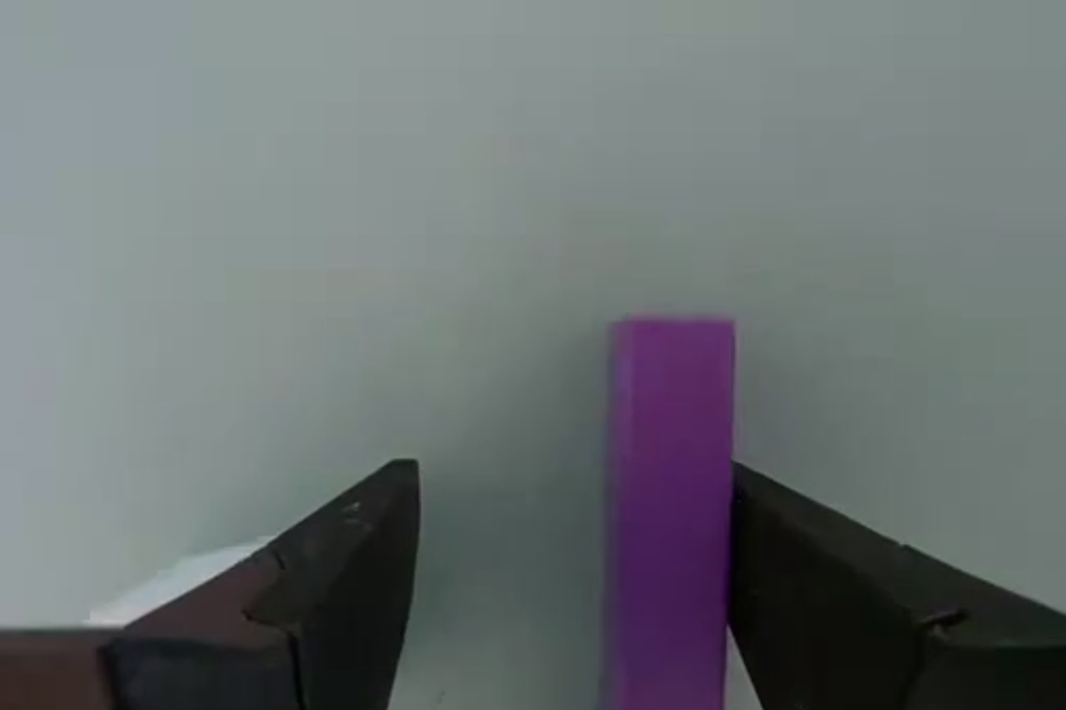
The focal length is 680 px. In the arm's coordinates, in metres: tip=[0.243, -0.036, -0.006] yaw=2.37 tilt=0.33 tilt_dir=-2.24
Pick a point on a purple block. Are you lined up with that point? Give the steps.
Purple block: pixel (671, 524)
Where the gripper would land: (559, 498)
Gap right in the image ≈ 0.014 m
Gap up in the image ≈ 0.000 m
Image right, in the arm's axes = (cos(yaw), sin(yaw)) = (cos(2.37), sin(2.37)) = (-0.717, 0.697)
Image up, in the arm's axes = (-sin(yaw), cos(yaw)) = (-0.697, -0.717)
Move = gap right * image right + gap up * image up = 0.014 * (-0.717, 0.697) + 0.000 * (-0.697, -0.717) = (-0.010, 0.010) m
New position = tip + move = (0.243, -0.036) + (-0.010, 0.010) = (0.233, -0.026) m
Length of the move = sqrt((-0.010)^2 + 0.010^2) = 0.014 m
Lined up (within 0.02 m)? 0.014 < 0.02, so yes
